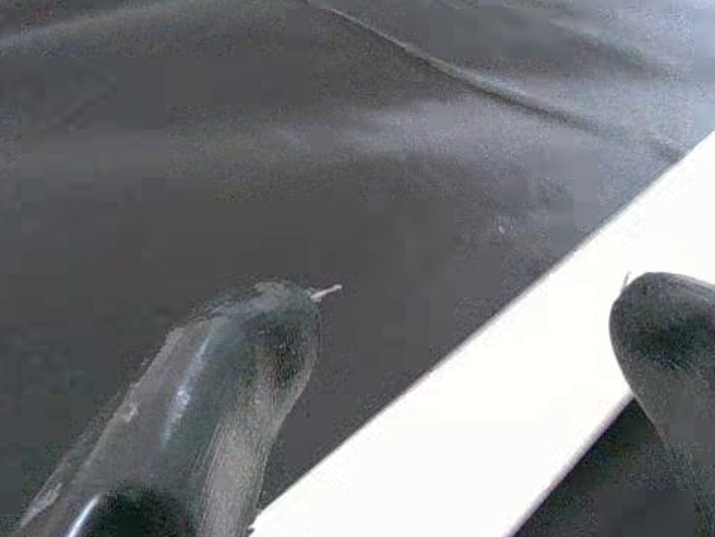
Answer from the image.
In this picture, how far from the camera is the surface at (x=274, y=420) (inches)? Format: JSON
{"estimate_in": 3.4}

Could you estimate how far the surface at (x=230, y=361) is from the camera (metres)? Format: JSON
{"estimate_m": 0.072}

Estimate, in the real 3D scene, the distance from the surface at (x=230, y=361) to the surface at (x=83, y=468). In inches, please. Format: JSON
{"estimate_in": 0.7}

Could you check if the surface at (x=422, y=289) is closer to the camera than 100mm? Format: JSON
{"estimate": false}

